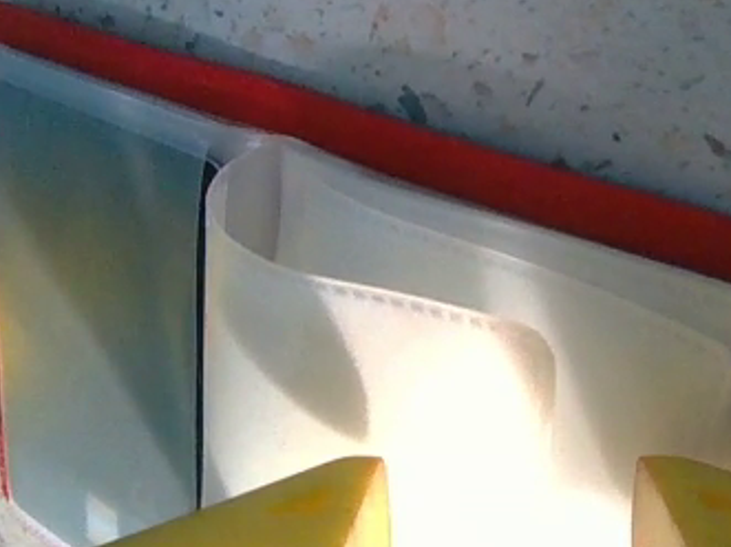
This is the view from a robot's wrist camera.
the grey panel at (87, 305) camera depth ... 15 cm.
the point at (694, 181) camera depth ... 9 cm.
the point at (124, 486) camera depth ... 15 cm.
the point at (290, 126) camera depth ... 12 cm.
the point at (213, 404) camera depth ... 13 cm.
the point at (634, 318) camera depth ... 9 cm.
